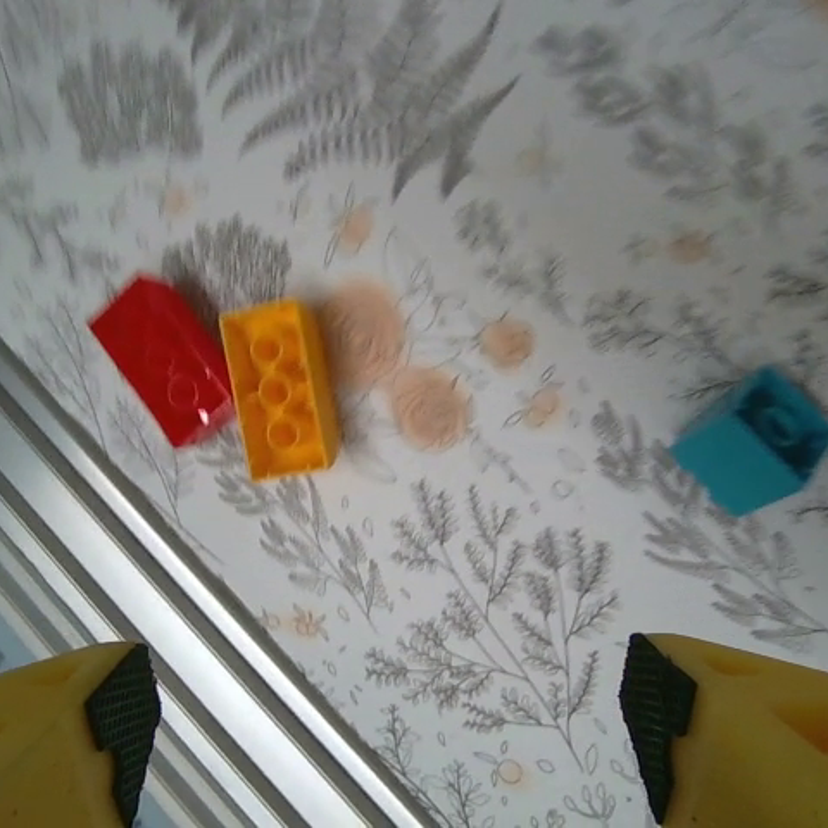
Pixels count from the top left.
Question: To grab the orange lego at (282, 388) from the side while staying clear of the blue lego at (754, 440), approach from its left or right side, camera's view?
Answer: left

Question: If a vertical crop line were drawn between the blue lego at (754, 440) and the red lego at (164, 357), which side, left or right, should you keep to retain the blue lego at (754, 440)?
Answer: right

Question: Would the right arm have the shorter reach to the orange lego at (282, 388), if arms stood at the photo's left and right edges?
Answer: no

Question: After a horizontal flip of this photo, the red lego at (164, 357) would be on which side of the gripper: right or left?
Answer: right

